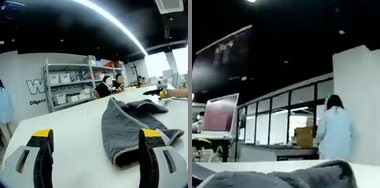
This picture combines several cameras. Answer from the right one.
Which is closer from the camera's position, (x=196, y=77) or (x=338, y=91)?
(x=196, y=77)

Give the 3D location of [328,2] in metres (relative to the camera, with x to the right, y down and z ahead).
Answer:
(0.566, -1.303, 2.072)

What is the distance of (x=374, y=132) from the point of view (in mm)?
2388

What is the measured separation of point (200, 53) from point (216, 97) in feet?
1.305

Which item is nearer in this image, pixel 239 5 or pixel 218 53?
pixel 218 53

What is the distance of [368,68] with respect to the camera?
2.626 meters

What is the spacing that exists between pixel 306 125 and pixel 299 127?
630mm

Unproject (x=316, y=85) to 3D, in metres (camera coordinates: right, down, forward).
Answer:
(0.769, -0.220, 4.319)

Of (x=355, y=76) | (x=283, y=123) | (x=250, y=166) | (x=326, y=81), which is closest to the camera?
(x=250, y=166)

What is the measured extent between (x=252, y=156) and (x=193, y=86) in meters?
1.861

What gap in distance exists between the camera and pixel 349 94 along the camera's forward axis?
2777 millimetres

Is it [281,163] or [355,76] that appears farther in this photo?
[355,76]

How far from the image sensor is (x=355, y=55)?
2850 mm

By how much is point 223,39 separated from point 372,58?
2575 millimetres

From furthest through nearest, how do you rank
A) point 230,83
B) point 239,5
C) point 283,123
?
point 283,123 > point 239,5 > point 230,83

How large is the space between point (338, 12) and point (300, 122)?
3.046 m

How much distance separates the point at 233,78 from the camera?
889 millimetres

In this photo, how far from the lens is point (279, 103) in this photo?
5.305 metres

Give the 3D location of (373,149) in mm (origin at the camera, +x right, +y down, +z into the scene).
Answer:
(1369, 784, 2268)

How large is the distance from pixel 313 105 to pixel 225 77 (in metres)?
3.507

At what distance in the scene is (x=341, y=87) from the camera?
2936 millimetres

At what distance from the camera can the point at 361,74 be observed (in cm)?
270.1

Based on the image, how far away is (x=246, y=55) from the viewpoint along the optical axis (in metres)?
0.886
